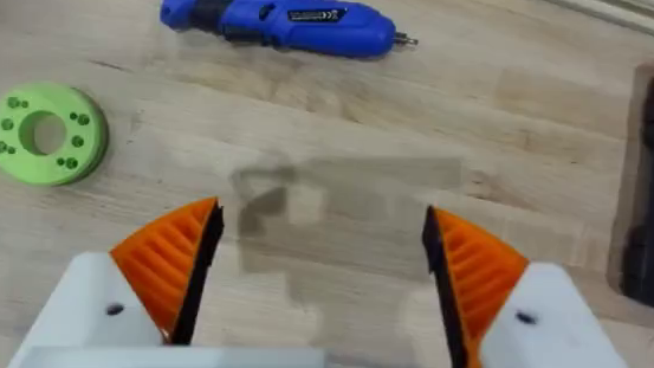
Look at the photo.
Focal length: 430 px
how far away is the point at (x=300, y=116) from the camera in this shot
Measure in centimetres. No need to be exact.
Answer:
41
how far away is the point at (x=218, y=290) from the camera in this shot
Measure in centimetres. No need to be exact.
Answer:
40
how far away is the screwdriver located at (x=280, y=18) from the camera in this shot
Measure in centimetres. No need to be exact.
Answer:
37
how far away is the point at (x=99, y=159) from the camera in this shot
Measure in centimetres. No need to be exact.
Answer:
39
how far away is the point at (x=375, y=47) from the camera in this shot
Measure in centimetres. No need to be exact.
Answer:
39
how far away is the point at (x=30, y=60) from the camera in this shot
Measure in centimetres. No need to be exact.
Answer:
38
